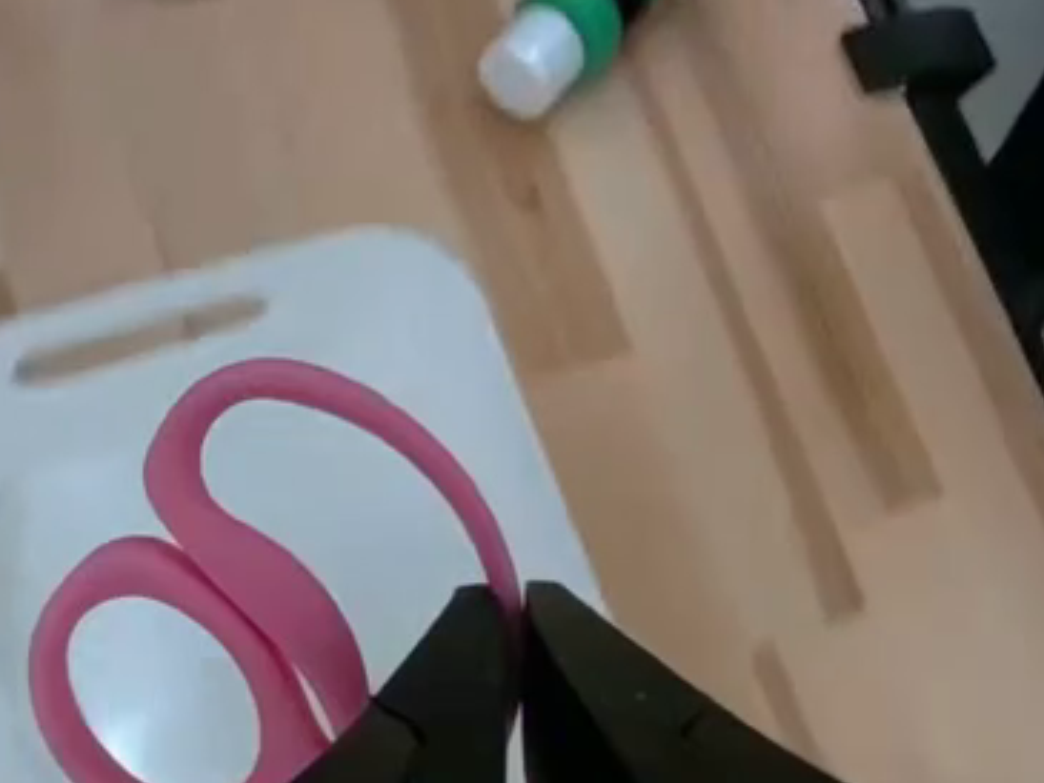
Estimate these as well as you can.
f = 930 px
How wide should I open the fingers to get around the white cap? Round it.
approx. 3 centimetres
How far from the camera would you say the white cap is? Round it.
approx. 28 centimetres
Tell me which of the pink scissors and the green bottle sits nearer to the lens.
the pink scissors
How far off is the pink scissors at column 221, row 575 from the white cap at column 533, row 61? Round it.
approx. 23 centimetres
